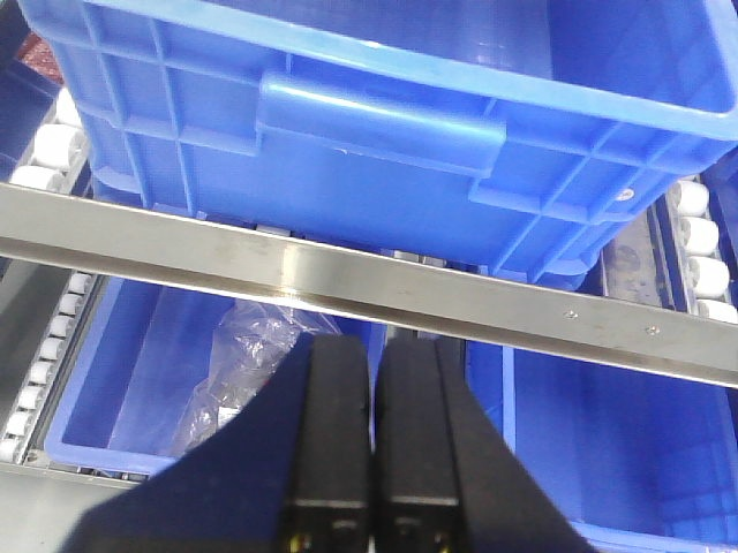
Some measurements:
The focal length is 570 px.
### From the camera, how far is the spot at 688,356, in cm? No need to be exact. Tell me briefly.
The depth of the spot at 688,356 is 41 cm.

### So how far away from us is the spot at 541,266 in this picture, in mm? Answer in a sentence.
Along the camera's viewing axis, the spot at 541,266 is 339 mm out.

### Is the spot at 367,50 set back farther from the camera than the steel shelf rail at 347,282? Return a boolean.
false

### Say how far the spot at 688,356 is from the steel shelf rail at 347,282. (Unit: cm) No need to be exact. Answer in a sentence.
The real-world distance between the spot at 688,356 and the steel shelf rail at 347,282 is approximately 25 cm.

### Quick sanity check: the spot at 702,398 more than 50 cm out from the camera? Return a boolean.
true

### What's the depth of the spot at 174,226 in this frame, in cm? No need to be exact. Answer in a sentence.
The spot at 174,226 appears at a camera distance of 34 cm.

